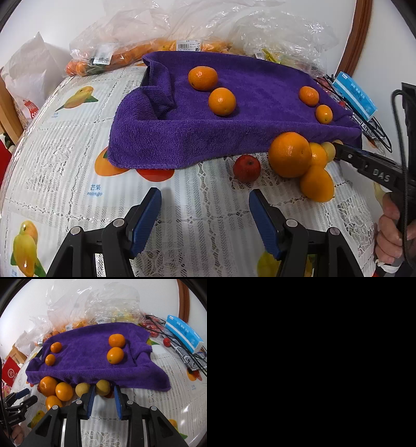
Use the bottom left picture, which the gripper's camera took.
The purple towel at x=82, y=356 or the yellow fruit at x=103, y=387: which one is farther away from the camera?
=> The purple towel
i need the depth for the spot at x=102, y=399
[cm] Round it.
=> 12cm
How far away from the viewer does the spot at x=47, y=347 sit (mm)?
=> 248mm
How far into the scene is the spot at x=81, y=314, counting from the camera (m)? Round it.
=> 0.28m
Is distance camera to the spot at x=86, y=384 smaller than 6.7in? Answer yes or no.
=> Yes
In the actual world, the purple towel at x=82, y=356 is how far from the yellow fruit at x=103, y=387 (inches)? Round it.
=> 4in
